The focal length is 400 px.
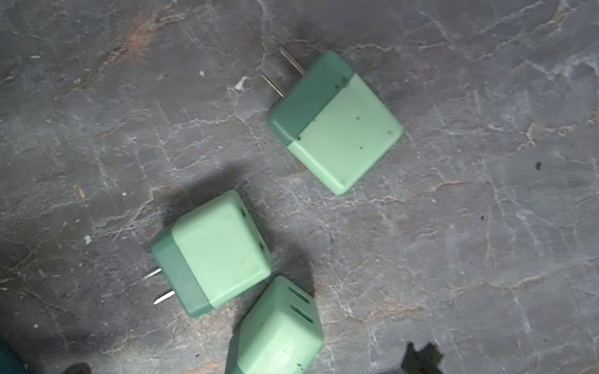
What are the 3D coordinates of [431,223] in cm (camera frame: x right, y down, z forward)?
(6.4, 1.7, 21.5)

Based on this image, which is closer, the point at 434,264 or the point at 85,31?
the point at 85,31

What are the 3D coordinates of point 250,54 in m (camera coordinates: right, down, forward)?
(-0.025, -0.061, 0.193)

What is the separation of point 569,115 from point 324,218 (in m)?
0.123

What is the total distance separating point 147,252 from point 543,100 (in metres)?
0.208

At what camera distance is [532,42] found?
0.661 feet

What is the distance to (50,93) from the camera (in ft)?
0.621

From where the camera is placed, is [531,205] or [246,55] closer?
[246,55]

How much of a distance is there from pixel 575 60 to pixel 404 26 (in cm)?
8.0

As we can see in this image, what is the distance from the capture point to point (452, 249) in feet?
0.716

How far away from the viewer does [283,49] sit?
0.636ft

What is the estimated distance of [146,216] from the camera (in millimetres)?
205

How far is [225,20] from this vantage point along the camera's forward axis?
7.45 inches

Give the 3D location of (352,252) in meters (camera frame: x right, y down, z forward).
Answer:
(0.025, 0.031, 0.215)

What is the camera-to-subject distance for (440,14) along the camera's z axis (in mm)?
196

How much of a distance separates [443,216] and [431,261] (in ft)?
0.074

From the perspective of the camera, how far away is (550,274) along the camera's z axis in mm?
224

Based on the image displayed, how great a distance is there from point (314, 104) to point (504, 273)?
0.130m

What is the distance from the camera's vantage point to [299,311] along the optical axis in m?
0.189

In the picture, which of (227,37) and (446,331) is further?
(446,331)

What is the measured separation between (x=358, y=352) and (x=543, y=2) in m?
0.182
